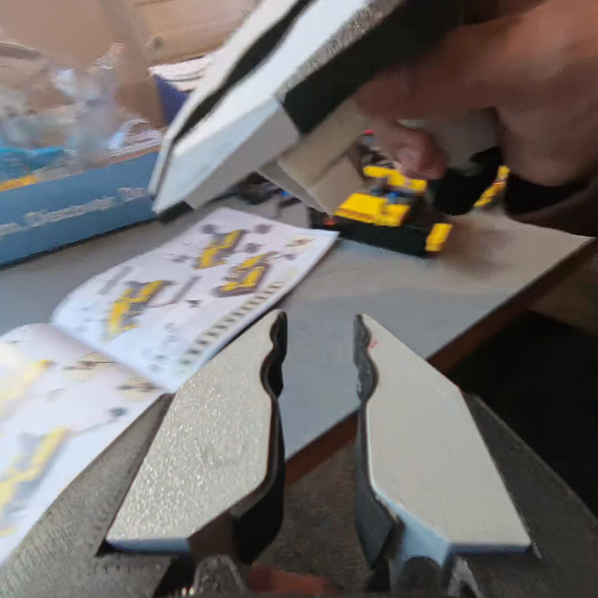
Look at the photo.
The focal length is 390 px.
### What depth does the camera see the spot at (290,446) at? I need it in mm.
196 millimetres

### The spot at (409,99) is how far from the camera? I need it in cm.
14.6 centimetres

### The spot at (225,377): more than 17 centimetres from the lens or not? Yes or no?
No

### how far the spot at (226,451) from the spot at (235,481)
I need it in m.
0.008 metres

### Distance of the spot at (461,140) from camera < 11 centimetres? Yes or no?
No

